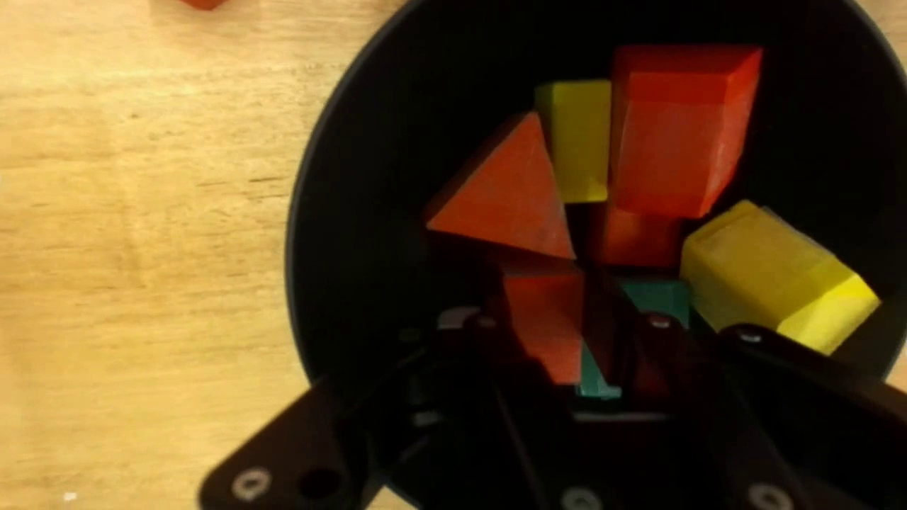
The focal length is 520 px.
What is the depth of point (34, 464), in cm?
20.9
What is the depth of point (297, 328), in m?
0.134
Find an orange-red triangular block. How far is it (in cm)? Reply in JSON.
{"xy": [506, 195], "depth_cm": 15.2}
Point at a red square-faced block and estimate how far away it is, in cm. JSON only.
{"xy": [549, 319], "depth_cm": 16.0}
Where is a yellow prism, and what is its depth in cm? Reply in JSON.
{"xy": [765, 269], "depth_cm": 14.3}
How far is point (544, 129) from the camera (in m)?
0.163
